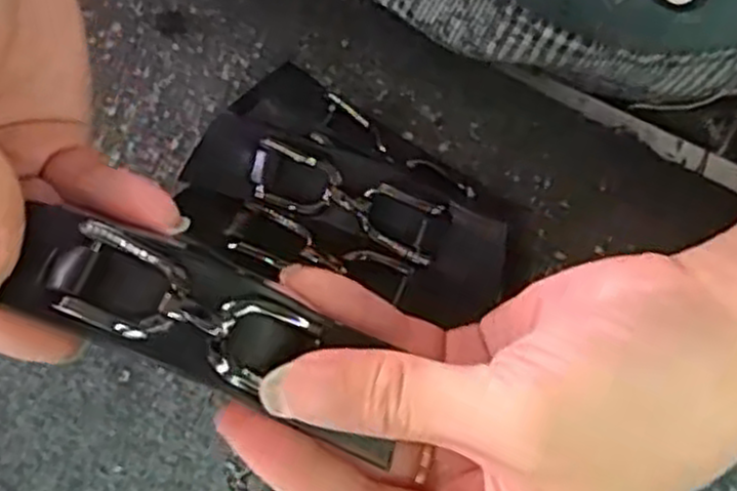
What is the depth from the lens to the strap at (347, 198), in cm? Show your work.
Edge pixels: (207, 127), (492, 309)
Physical size across the view ≈ 11.9 cm
Apparent size = √((492 - 207)² + (309 - 127)²) = 338 px
Focal length ≈ 780 px
Distance = focal length × physical size / apparent size = 780 × 11.9 / 338 = 27.5 cm
